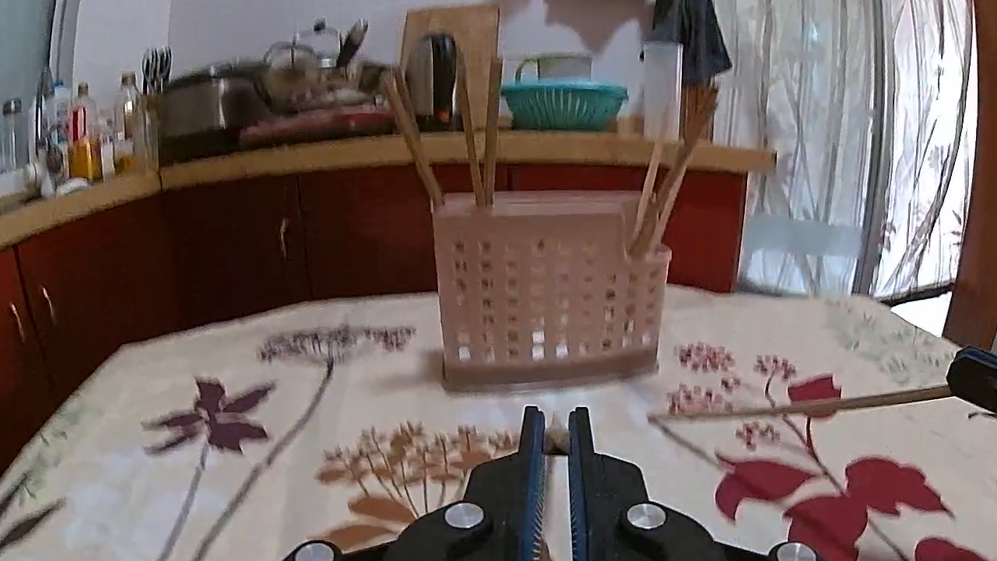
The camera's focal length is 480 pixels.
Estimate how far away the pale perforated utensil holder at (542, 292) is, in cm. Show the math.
Real size ≈ 17.5 cm
Edges: (438, 294), (665, 282)
Size in pixels = sqrt((665 - 438)^2 + (294 - 282)^2) = 227 px
Depth = focal length * real size / size in pixels = 480 * 17.5 / 227 = 37.0 cm
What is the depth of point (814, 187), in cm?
144.2
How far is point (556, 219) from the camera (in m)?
0.328
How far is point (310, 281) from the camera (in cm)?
75.2
